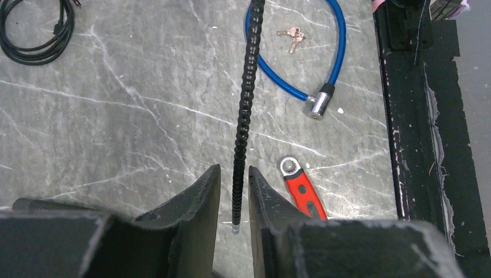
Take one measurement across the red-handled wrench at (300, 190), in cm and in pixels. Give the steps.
Physical size ≈ 3.4 cm
Edges: (291, 195), (311, 185)
Apparent size = √((311 − 291)² + (195 − 185)²) = 22 px
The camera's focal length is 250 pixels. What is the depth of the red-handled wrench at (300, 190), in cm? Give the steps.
Depth = focal length × physical size ÷ apparent size = 250 × 3.4 ÷ 22 = 38.6 cm
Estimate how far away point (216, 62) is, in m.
0.44
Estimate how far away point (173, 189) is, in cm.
41.3
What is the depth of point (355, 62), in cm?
42.5
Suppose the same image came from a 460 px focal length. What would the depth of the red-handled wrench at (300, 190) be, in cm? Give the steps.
Depth = focal length × physical size ÷ apparent size = 460 × 3.4 ÷ 22 = 71.1 cm
